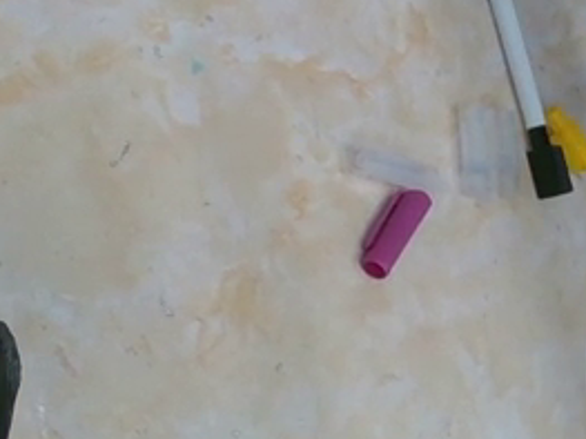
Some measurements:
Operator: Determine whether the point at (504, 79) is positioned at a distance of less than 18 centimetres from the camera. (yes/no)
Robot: No
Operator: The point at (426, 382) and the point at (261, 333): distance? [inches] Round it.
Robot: roughly 3 inches
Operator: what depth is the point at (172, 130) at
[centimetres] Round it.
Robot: 33 centimetres, roughly.
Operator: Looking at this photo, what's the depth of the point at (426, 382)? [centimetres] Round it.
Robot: It's about 37 centimetres away.
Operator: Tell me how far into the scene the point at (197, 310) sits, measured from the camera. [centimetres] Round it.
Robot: It's roughly 32 centimetres from the lens.
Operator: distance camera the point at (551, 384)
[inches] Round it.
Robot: The point at (551, 384) sits about 17 inches away.
